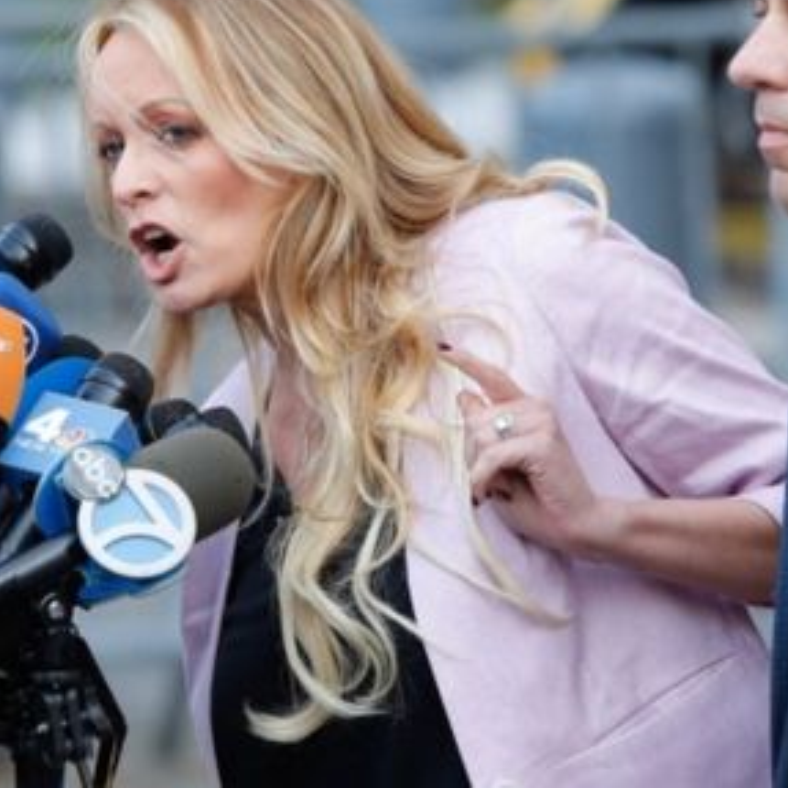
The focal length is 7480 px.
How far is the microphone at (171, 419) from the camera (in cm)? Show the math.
Edge pixels: (146, 439), (197, 407)
Real span across the view: about 5.5 cm
Span in the image = sqrt((197 - 146)^2 + (439 - 407)^2) = 60 px
Depth = focal length * real span / span in the image = 7480 * 5.5 / 60 = 685.7 cm
